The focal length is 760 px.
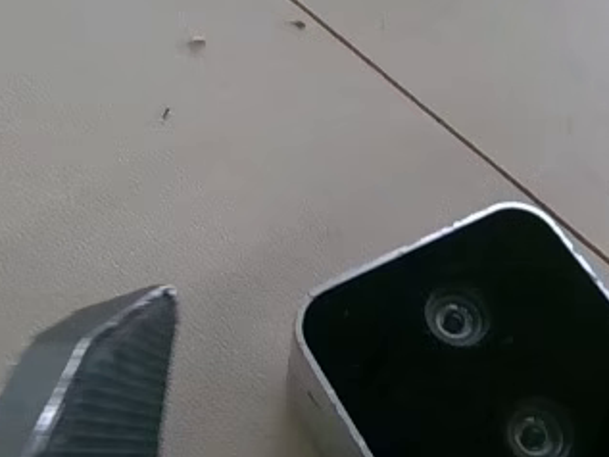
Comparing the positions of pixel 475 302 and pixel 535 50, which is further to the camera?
pixel 535 50

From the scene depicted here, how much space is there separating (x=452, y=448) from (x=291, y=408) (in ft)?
0.092

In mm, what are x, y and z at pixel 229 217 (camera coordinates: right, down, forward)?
(-12, -2, 126)

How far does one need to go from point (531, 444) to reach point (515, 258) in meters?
0.026

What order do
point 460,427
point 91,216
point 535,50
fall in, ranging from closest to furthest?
point 460,427
point 91,216
point 535,50

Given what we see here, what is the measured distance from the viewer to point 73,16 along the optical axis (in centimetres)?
14.8

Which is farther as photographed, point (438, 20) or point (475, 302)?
point (438, 20)

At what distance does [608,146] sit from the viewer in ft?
0.461

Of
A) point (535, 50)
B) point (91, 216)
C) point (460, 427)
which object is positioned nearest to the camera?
point (460, 427)

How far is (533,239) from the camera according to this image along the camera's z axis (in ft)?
0.342

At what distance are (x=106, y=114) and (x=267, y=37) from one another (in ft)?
0.116

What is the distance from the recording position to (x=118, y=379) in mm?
86

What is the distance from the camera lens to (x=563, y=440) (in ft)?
0.296

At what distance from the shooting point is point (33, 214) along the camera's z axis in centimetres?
12.4

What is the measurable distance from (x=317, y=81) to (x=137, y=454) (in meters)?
0.080

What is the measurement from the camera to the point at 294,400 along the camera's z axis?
108 mm

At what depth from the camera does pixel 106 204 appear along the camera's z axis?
0.412ft

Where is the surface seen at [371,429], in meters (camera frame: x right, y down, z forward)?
(0.008, 0.024, 0.089)

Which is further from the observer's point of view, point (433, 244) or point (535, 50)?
point (535, 50)

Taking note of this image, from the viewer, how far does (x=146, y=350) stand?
3.83 inches

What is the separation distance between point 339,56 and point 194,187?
41 millimetres

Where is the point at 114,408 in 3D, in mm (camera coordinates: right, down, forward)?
(-21, 20, 83)

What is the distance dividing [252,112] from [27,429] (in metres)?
0.084
